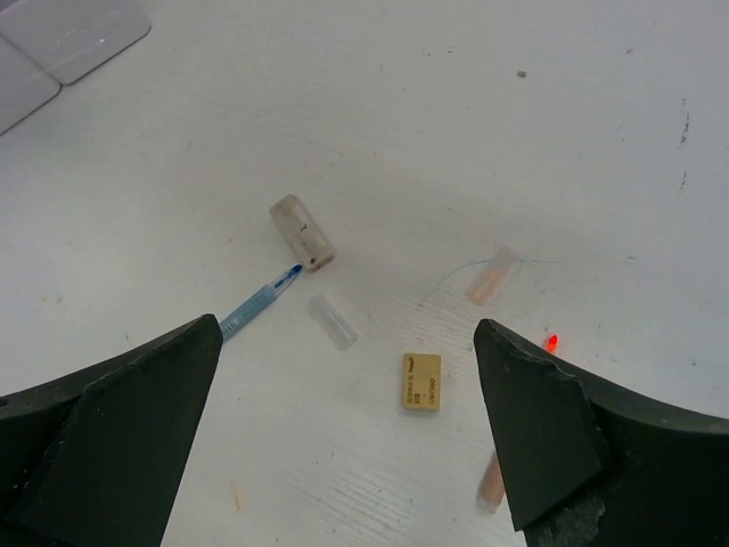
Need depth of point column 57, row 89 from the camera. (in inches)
It's about 14.7 in away.

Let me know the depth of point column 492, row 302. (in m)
The depth is 0.278 m.

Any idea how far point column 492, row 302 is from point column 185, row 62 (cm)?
They're about 31.2 cm apart.

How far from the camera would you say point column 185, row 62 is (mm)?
Close to 365 mm.

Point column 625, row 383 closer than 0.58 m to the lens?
yes

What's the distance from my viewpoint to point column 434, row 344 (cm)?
27.7 cm or so.

